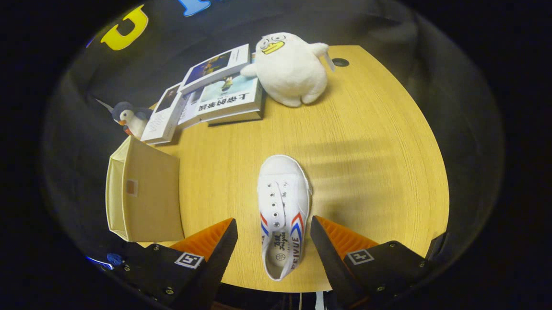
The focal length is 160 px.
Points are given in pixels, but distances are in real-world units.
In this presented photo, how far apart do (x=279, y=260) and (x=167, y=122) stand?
478mm

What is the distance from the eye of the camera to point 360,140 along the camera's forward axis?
25.9cm

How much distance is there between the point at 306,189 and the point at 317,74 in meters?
0.23

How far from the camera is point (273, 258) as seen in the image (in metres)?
0.19

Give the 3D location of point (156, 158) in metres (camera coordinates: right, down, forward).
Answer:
(-0.296, 0.007, 0.310)

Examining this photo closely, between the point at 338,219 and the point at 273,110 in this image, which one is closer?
the point at 338,219

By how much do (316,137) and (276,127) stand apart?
0.286 ft

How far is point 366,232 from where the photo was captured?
20.1cm

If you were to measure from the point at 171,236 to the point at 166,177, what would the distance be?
0.17m

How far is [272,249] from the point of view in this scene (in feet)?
0.65

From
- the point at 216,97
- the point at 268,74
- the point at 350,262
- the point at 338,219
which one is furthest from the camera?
the point at 216,97

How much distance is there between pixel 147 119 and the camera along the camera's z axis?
43.6 cm

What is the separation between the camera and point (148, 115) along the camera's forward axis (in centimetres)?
44.1

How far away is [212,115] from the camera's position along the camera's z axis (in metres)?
0.33

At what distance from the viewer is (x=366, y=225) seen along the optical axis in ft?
0.68

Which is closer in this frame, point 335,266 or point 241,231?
point 335,266

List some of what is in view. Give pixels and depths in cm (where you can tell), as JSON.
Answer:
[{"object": "white plush duck", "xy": [289, 68], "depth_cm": 23.7}, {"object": "box", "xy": [146, 195], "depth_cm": 24.5}, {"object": "table", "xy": [369, 171], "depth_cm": 23.6}, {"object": "small penguin toy", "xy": [129, 118]}]

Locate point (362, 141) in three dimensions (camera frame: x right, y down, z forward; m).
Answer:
(0.159, -0.029, 0.257)
